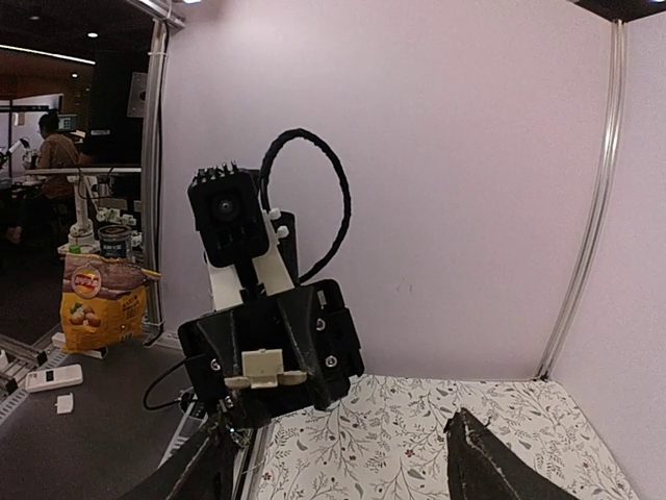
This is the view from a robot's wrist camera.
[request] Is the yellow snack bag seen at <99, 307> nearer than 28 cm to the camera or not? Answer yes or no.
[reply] no
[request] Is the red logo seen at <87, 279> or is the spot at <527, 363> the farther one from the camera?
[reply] the spot at <527, 363>
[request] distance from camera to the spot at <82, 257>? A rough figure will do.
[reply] 58 cm
